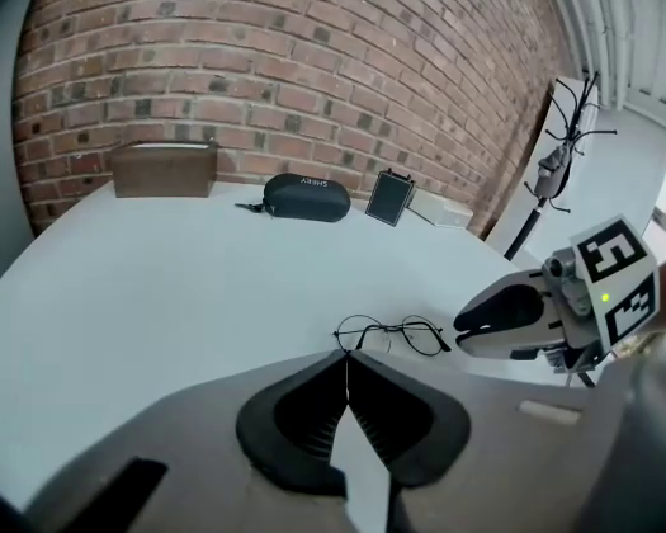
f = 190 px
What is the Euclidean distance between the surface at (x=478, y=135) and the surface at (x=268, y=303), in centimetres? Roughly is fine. 101
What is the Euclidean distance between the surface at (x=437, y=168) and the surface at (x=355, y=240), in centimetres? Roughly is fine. 58
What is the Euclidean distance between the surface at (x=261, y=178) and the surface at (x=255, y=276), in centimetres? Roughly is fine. 36
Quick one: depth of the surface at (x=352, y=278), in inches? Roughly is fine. 10
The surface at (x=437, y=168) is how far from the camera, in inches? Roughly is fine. 25
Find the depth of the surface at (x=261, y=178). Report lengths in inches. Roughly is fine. 18
